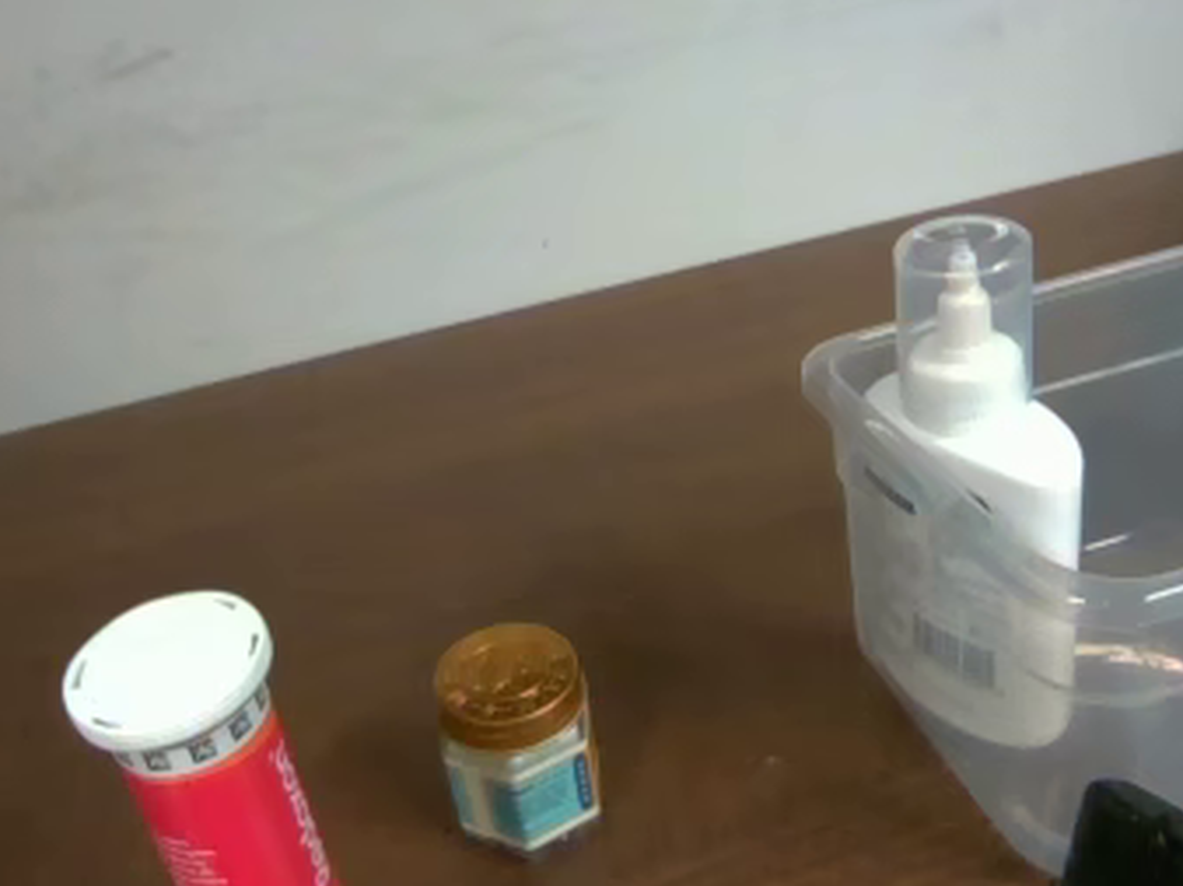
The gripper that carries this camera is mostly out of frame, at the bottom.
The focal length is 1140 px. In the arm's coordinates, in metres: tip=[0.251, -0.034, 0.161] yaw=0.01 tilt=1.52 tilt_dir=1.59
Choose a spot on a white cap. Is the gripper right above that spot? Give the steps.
White cap: pixel (176, 660)
Going straight down, the gripper lands: below the picture
Gap right in the picture: about -0.059 m
Gap up in the picture: about 0.072 m
Picture right, in the arm's axes = (cos(yaw), sin(yaw)) = (cos(0.01), sin(0.01)) = (1.000, 0.010)
Picture up, in the arm's axes = (-sin(yaw), cos(yaw)) = (-0.010, 1.000)
Move = gap right * picture right + gap up * picture up = -0.059 * (1.000, 0.010) + 0.072 * (-0.010, 1.000) = (-0.060, 0.071) m
Target = tip + move = (0.251, -0.034) + (-0.060, 0.071) = (0.191, 0.037) m
Distance to move = sqrt((-0.060)^2 + 0.071^2) = 0.093 m
Lined up (within 0.02 m)? 0.093 >= 0.02, so no
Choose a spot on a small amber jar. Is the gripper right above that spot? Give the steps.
Small amber jar: pixel (509, 670)
Going straight down, the gripper lands: below the picture
Gap right in the picture: about -0.023 m
Gap up in the picture: about 0.162 m
Picture right, in the arm's axes = (cos(yaw), sin(yaw)) = (cos(0.01), sin(0.01)) = (1.000, 0.010)
Picture up, in the arm's axes = (-sin(yaw), cos(yaw)) = (-0.010, 1.000)
Move = gap right * picture right + gap up * picture up = -0.023 * (1.000, 0.010) + 0.162 * (-0.010, 1.000) = (-0.025, 0.162) m
Target = tip + move = (0.251, -0.034) + (-0.025, 0.162) = (0.226, 0.128) m
Distance to move = sqrt((-0.025)^2 + 0.162^2) = 0.164 m
Lined up (within 0.02 m)? 0.164 >= 0.02, so no
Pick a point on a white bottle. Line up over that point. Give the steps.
White bottle: pixel (985, 653)
Going straight down, the gripper lands: below the picture
Gap right in the picture: about 0.091 m
Gap up in the picture: about 0.144 m
Picture right, in the arm's axes = (cos(yaw), sin(yaw)) = (cos(0.01), sin(0.01)) = (1.000, 0.010)
Picture up, in the arm's axes = (-sin(yaw), cos(yaw)) = (-0.010, 1.000)
Move = gap right * picture right + gap up * picture up = 0.091 * (1.000, 0.010) + 0.144 * (-0.010, 1.000) = (0.090, 0.145) m
Target = tip + move = (0.251, -0.034) + (0.090, 0.145) = (0.341, 0.111) m
Distance to move = sqrt(0.090^2 + 0.145^2) = 0.171 m
Lined up before the move (within 0.02 m)? 0.171 >= 0.02, so no
